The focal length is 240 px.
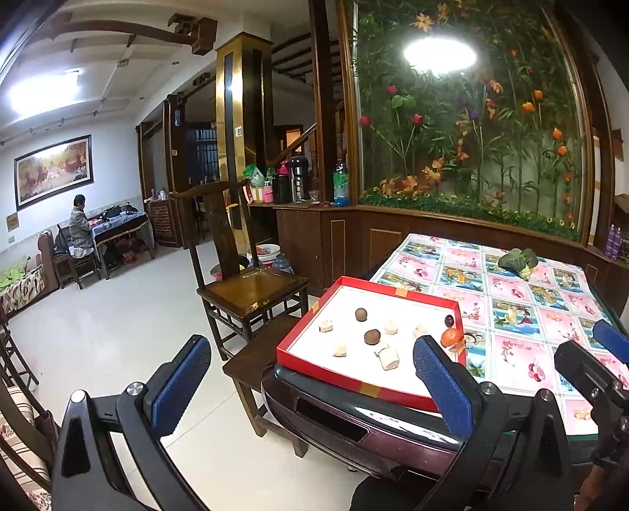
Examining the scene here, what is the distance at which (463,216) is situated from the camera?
1.331m

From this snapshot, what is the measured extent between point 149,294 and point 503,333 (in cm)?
270.8

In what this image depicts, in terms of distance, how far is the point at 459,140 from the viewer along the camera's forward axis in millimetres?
1171

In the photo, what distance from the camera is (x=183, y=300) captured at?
1.969 metres

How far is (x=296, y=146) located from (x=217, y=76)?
122.3 centimetres

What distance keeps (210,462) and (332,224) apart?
5.305ft

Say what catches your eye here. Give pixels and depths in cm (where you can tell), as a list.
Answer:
- person (81, 228)
- wooden chair (252, 283): 118.2 cm

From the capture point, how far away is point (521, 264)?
52.2cm

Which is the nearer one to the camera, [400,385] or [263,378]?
[400,385]

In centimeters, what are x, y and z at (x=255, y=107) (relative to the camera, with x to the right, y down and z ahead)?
(-53.7, -150.7, 190.4)

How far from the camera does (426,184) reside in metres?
1.399

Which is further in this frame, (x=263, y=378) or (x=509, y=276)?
(x=509, y=276)

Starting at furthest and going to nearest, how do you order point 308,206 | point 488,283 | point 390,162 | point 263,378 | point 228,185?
point 308,206 > point 390,162 > point 228,185 > point 488,283 > point 263,378

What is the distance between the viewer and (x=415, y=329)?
0.363 m

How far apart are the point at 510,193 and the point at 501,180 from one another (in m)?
0.106

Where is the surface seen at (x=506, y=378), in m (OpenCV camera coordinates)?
(0.298, 0.172, 0.251)

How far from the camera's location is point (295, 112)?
485.9 cm

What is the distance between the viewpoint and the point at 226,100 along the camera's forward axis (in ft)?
6.060
